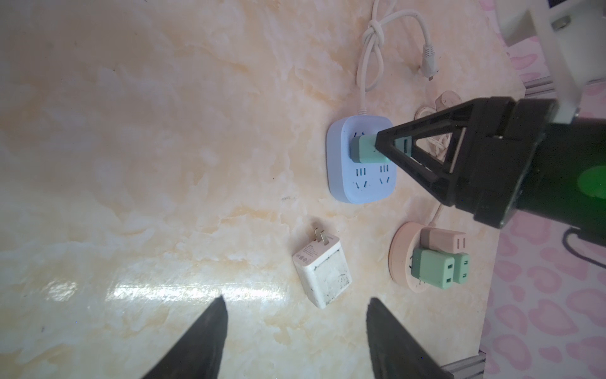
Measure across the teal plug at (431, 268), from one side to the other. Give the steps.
Physical span ≈ 4.3 cm
Edges: (428, 282), (437, 251)
Span in pixels = √((437 − 428)² + (282 − 251)²) = 32 px
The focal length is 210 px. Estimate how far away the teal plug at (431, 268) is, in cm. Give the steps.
Distance = focal length × physical span ÷ span in pixels = 210 × 4.3 ÷ 32 = 28.2 cm
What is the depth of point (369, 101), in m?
0.291
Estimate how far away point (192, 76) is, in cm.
18.2
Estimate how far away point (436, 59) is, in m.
0.367
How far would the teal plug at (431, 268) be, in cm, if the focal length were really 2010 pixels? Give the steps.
Distance = focal length × physical span ÷ span in pixels = 2010 × 4.3 ÷ 32 = 270.1 cm
